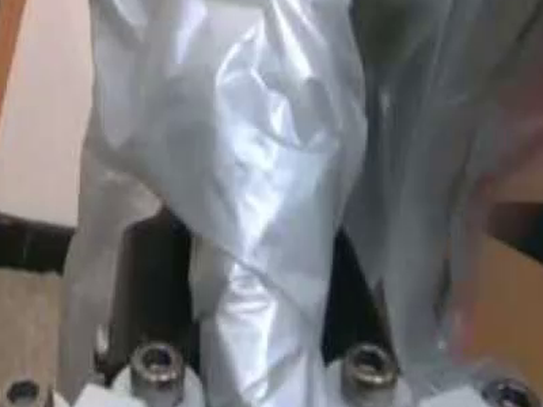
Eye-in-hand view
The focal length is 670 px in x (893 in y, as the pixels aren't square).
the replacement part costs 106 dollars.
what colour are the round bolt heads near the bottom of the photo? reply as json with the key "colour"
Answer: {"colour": "silver"}
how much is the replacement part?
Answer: 106 dollars
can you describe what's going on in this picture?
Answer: it's a blurry close-up of shiny, crinkled plastic filling the middle of the view, with dark parts showing on either side of it. a row of metal bolts runs along the bottom edge. there's a pale surface on the left and something orange-brown on the right.
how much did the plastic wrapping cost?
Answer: i can't tell what the plastic cost from a photo.
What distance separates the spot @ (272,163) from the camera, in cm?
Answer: 11.0 centimeters
